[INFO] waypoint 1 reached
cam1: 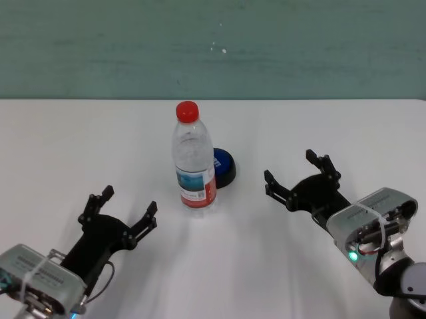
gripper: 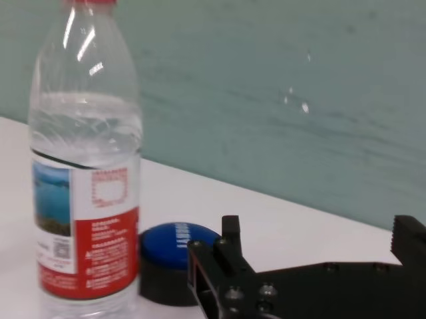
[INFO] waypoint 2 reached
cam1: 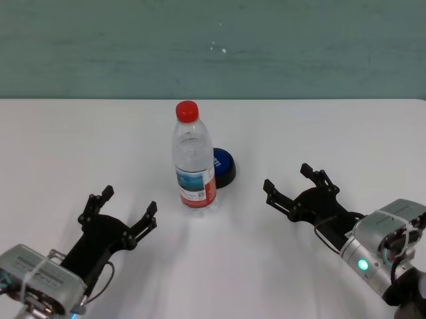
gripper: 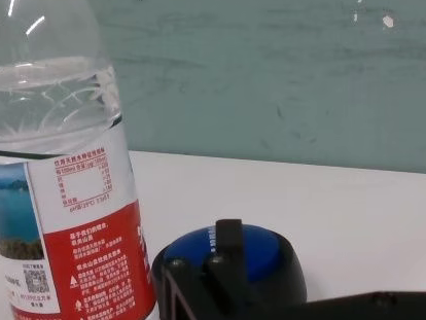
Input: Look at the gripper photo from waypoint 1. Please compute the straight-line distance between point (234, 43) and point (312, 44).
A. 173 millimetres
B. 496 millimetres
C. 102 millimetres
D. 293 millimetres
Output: C. 102 millimetres
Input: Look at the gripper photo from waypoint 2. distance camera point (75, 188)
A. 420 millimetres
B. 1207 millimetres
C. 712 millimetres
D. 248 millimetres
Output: D. 248 millimetres
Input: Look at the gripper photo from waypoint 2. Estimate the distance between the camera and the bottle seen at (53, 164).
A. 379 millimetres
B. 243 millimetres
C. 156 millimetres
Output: B. 243 millimetres
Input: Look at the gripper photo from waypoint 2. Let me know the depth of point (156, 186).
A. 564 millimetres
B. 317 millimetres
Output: A. 564 millimetres
